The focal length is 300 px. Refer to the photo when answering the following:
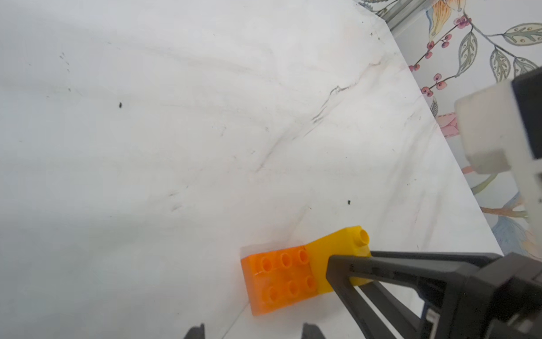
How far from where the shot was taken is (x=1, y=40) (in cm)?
14.5

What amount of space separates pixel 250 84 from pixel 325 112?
98mm

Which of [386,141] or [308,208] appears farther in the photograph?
[386,141]

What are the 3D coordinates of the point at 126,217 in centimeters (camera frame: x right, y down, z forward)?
(-7.5, 2.3, 14.9)

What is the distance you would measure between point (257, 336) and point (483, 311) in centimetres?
11.1

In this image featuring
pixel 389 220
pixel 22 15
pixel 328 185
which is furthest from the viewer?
pixel 389 220

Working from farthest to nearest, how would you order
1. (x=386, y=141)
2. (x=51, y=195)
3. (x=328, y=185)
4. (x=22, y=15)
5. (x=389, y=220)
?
(x=386, y=141), (x=389, y=220), (x=328, y=185), (x=22, y=15), (x=51, y=195)

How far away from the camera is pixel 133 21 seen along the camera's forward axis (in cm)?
20.7

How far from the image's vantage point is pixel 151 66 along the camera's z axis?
0.200 metres

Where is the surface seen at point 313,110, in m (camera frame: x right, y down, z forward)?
(0.042, -0.056, 0.308)

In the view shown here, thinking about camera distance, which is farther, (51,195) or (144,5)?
(144,5)

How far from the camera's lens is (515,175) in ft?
0.337

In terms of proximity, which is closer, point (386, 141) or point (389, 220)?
point (389, 220)

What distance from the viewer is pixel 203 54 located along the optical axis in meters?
0.238

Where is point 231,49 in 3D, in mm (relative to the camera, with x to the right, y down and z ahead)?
(-36, -99, 265)

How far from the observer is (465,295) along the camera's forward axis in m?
0.112

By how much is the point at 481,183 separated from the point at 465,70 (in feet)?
0.672

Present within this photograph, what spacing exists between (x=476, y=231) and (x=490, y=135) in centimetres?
42.6

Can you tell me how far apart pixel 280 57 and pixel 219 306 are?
0.237 meters

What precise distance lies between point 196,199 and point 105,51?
0.104m

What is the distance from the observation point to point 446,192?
0.446 metres

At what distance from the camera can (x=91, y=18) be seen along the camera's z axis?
18.6 centimetres

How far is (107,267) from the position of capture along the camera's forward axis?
135 mm
